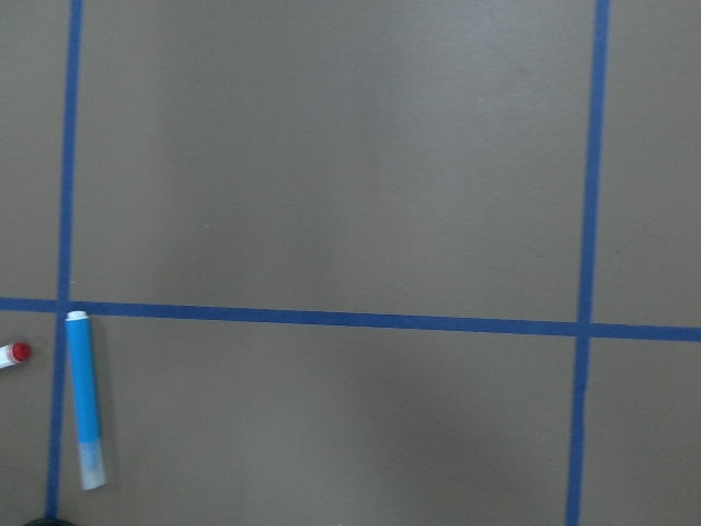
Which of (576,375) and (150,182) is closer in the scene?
(576,375)

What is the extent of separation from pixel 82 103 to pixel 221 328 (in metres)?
0.21

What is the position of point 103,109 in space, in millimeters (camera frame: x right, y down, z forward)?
(-193, -119, 393)

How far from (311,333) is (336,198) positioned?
0.338 feet

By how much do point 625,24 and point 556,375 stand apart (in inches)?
10.15

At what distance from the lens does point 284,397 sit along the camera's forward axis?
0.38 metres

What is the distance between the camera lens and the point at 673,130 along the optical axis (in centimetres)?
36.0

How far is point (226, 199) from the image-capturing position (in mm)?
385

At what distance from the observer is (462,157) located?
0.37 metres

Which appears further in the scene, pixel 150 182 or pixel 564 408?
pixel 150 182

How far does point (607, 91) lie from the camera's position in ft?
1.19

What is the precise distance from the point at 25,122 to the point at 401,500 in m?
0.41

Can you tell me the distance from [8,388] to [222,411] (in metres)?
0.17

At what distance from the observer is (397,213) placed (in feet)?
1.23

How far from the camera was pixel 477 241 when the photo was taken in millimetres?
371

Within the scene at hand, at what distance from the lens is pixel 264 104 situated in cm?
38.3

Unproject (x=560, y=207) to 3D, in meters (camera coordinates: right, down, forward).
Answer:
(0.152, -0.039, 0.366)

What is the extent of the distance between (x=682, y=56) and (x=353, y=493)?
1.304ft

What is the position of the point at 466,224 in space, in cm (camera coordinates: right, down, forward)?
(8.5, -2.7, 37.1)

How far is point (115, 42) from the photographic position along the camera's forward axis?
393 mm
